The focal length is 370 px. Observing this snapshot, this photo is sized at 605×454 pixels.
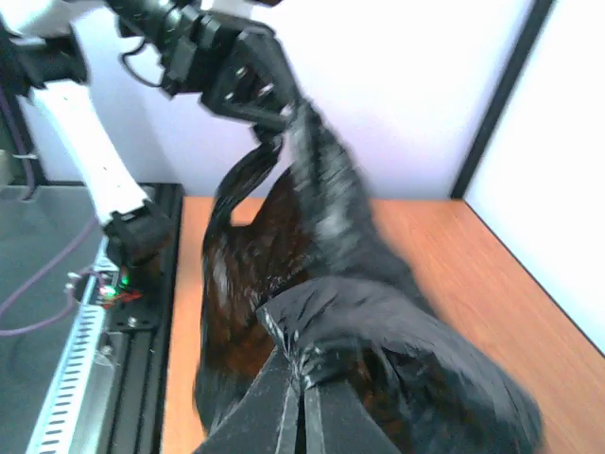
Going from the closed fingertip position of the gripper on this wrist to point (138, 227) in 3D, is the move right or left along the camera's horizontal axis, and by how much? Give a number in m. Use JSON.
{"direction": "left", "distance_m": 0.229}

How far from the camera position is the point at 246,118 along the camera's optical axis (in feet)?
0.933

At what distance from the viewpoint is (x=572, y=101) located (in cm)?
69.9

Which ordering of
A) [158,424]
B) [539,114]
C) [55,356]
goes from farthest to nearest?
[539,114]
[55,356]
[158,424]

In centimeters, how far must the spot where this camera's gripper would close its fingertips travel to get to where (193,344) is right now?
48.9

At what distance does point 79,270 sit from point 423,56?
787 millimetres

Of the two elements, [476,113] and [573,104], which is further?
[476,113]

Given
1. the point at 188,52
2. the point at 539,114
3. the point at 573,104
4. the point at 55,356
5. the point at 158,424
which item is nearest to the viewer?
the point at 188,52

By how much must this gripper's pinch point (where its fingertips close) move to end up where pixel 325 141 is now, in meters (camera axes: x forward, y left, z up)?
(0.130, -0.013, 0.084)

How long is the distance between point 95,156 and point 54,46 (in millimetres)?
148

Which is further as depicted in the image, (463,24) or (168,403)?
(463,24)

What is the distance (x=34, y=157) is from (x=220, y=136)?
1.248 ft

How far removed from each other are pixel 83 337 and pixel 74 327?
2.5cm

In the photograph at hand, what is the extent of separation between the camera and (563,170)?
2.354 feet

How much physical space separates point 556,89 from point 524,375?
1.825 feet

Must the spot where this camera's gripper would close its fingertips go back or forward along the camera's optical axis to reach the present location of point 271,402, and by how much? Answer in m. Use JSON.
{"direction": "back", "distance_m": 0.036}

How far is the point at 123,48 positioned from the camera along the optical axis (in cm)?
67.6

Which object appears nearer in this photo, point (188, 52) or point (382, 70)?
point (188, 52)

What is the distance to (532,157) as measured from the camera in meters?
0.790

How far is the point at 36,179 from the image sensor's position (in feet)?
2.538

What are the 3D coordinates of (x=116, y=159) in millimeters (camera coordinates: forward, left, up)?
(522, 263, 94)

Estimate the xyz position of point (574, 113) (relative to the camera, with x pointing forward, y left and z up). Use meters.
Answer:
(0.695, -0.518, 0.213)

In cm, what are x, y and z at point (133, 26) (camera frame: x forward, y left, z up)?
(29.4, 13.5, 15.9)

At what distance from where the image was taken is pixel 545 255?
75.9 cm

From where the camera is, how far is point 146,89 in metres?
0.727

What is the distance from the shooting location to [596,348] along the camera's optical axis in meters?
0.632

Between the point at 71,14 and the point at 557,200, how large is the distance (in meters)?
0.850
